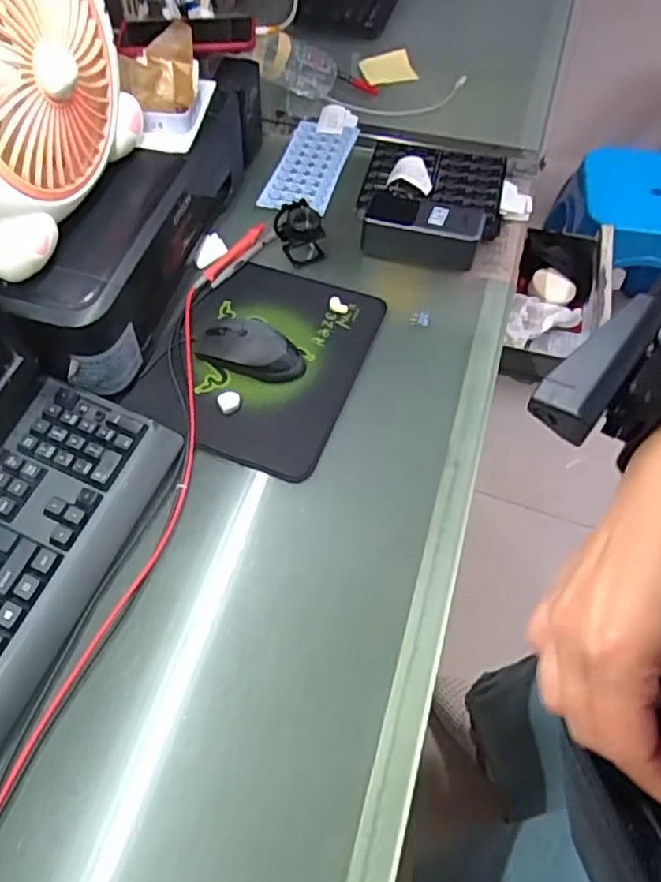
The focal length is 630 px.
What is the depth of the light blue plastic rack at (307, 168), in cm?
85.0
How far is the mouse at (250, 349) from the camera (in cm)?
64.4
